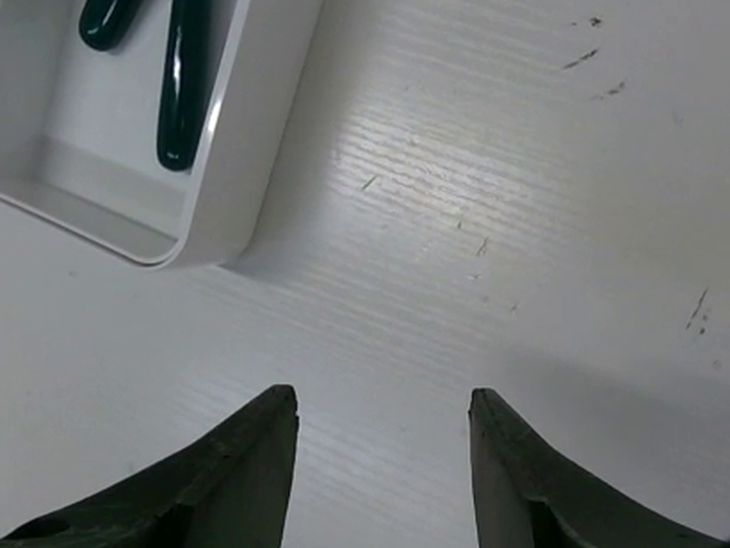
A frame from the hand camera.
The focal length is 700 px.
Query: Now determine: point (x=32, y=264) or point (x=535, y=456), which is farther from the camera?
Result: Point (x=32, y=264).
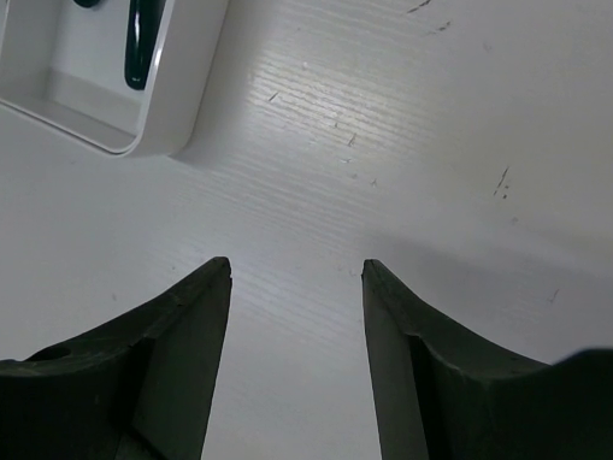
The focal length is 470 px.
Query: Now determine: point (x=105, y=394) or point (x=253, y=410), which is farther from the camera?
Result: Point (x=253, y=410).
